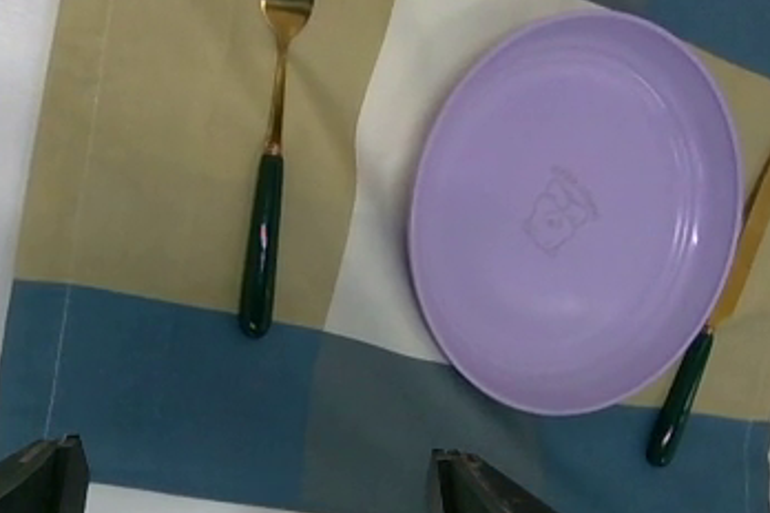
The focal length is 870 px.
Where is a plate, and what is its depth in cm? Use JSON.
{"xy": [578, 193], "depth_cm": 44.9}
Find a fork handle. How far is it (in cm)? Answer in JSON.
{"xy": [264, 244], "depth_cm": 39.4}
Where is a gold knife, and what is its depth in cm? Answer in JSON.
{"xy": [675, 410], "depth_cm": 50.0}
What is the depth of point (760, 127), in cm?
48.2
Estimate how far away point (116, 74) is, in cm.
36.1
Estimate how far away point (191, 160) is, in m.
0.380
